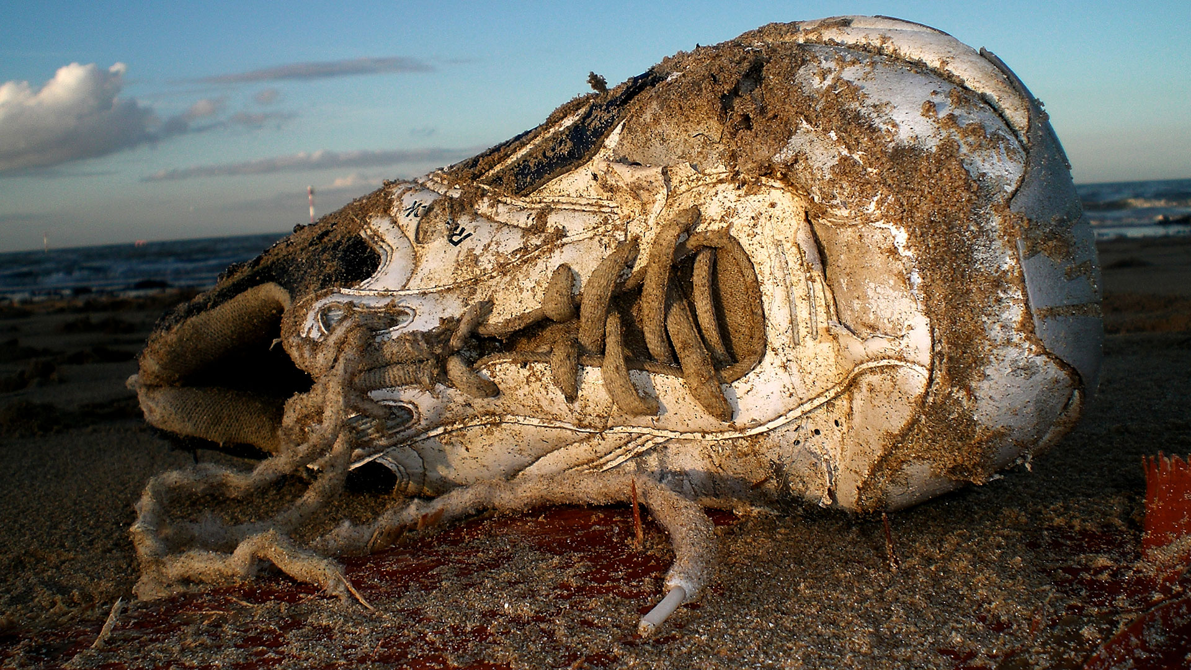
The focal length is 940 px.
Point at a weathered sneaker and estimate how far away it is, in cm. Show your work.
Location: (670, 303)
Opposite edges: (148, 410), (1084, 224)
Size in pixels = √((1084 − 148)² + (410 − 224)²) = 954 px
Physical size ≈ 25.0 cm
Distance = focal length × physical size ÷ size in pixels = 940 × 25.0 ÷ 954 = 24.6 cm
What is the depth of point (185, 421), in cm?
30.6
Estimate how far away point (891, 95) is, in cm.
22.3
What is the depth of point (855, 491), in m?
0.235
